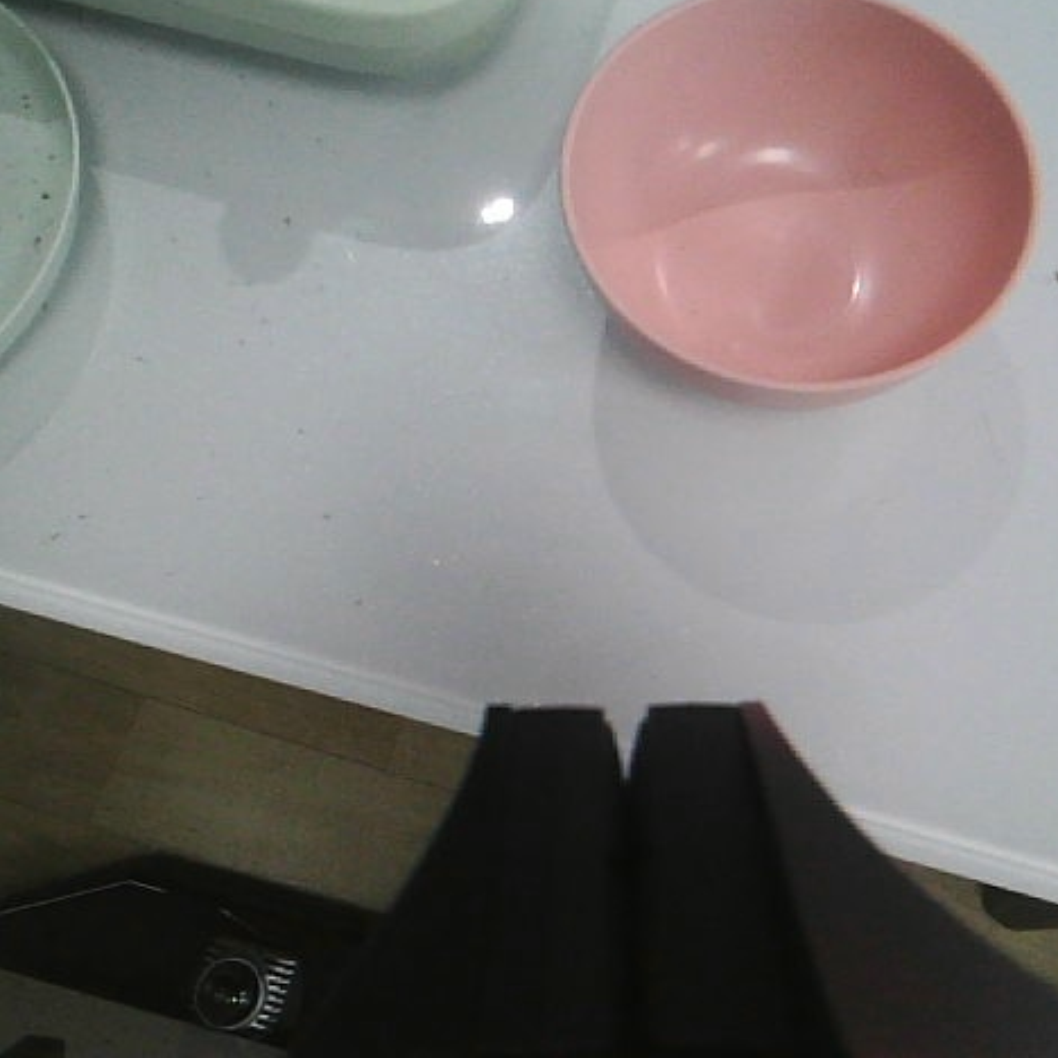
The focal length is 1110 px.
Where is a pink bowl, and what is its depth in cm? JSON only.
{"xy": [801, 175], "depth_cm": 36.2}
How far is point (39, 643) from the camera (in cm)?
109.4
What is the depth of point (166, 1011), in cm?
84.3
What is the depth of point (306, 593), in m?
0.333
